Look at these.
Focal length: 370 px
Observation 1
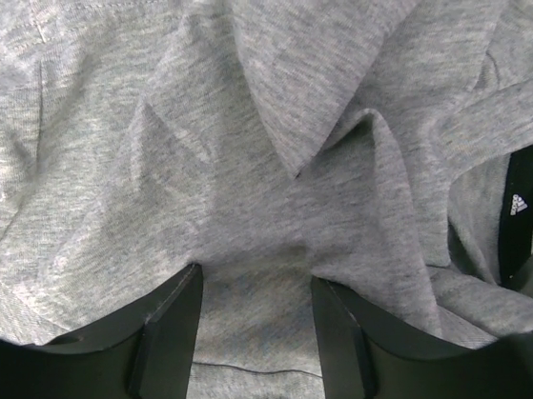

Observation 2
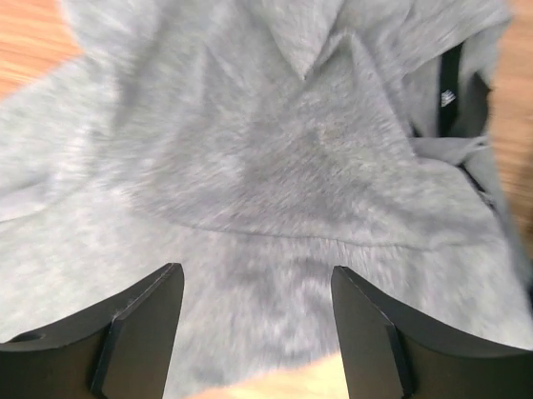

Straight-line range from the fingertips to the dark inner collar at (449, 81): 14.9 centimeters.
